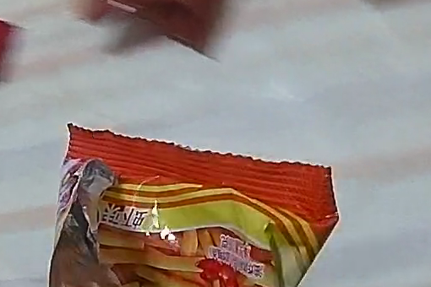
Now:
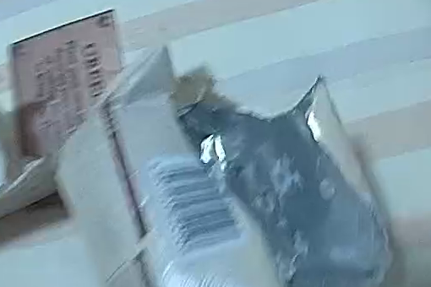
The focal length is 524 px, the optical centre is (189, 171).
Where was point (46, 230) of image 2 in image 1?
out of view
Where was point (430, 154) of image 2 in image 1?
out of view
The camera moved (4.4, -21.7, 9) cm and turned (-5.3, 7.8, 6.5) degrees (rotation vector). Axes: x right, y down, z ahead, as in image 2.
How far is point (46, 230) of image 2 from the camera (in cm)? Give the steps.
In image 1: out of view, so can't triangulate
Estimated depth ≈ 19.6 cm
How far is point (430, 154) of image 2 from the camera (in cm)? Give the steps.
In image 1: out of view, so can't triangulate
Estimated depth ≈ 17.5 cm
